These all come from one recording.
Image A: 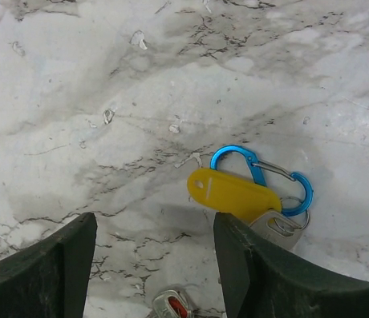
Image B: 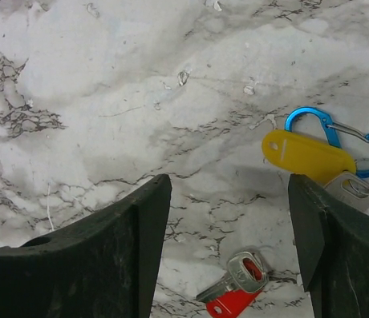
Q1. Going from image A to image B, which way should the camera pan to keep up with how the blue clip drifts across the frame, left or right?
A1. Right

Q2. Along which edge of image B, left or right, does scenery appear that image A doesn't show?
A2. Left

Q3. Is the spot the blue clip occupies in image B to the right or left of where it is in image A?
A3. Right

